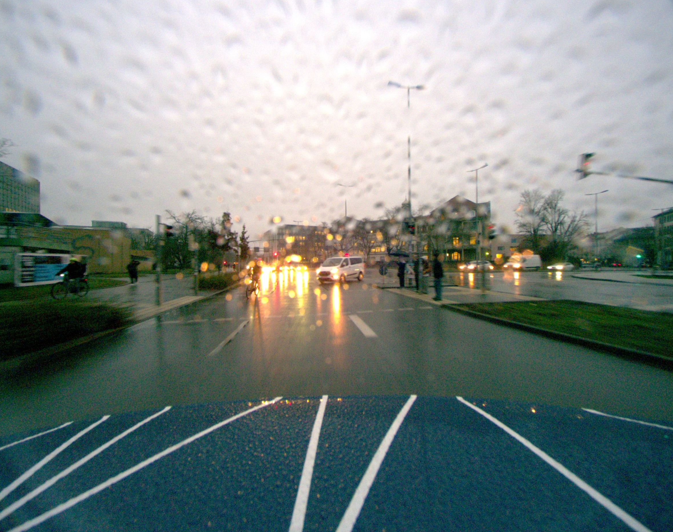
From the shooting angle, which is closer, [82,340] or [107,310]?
[82,340]

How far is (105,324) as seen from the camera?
20.9 ft

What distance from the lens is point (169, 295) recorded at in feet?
44.0

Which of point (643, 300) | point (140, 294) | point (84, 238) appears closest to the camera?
point (643, 300)

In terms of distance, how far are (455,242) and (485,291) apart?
62.5 m

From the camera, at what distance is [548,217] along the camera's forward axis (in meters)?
71.1

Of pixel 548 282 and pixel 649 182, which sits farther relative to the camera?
pixel 548 282

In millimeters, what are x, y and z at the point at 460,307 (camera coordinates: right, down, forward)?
(4073, 1369, 8891)

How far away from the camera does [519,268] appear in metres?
37.8

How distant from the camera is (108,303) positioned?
262 inches

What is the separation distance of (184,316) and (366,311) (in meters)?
6.08

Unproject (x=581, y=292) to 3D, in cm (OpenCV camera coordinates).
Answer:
(1152, 123, 1290)

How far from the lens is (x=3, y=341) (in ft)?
13.7

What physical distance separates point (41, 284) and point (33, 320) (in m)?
13.6

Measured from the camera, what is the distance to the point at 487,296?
11658 mm

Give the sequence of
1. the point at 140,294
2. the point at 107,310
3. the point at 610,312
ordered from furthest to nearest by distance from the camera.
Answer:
the point at 140,294
the point at 610,312
the point at 107,310

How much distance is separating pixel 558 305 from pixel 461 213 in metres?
68.1

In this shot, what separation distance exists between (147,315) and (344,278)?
13.1 meters

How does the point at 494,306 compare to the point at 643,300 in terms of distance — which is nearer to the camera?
the point at 494,306

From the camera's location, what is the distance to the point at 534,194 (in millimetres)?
75748

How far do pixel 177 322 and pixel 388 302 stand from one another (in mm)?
7404

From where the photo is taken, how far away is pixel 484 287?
39.8 feet

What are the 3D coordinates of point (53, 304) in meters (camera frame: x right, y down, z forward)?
(-6.45, 0.87, 5.67)
